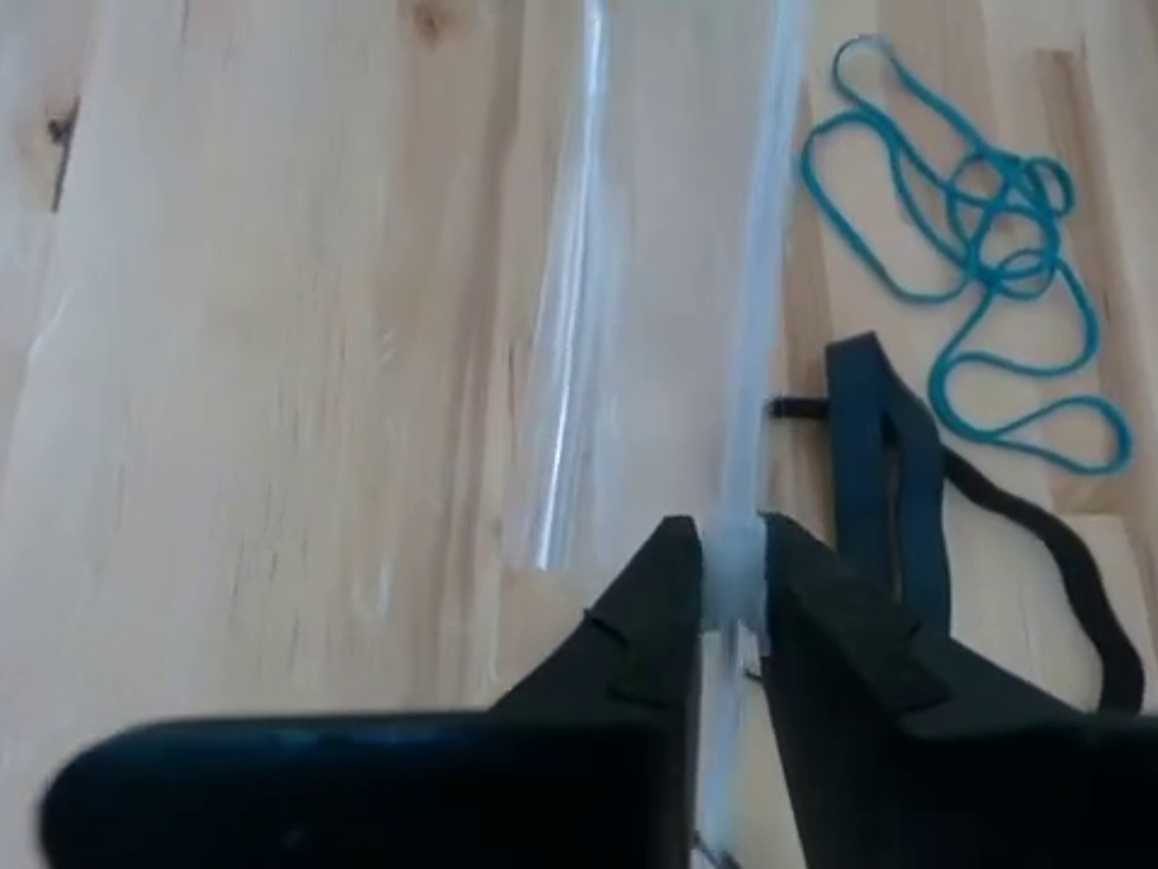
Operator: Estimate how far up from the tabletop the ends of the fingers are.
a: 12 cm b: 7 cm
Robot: a
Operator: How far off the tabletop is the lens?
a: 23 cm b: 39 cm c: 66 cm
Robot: a
